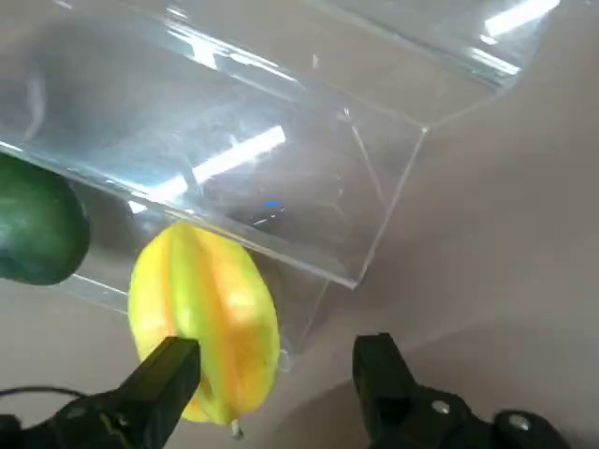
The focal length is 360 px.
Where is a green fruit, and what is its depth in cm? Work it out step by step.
Pixel: (44, 224)
Edges: (44, 170), (44, 284)
Size in the image = 284 − 170 = 114 px
Real size ≈ 5.8 cm
Distance from the camera = focal length × real size / size in the image = 360 × 5.8 / 114 = 18.3 cm
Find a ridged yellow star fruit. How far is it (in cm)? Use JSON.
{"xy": [198, 287], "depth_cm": 16.9}
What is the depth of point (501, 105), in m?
0.246
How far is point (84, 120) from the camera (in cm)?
23.6
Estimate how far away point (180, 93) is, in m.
0.236
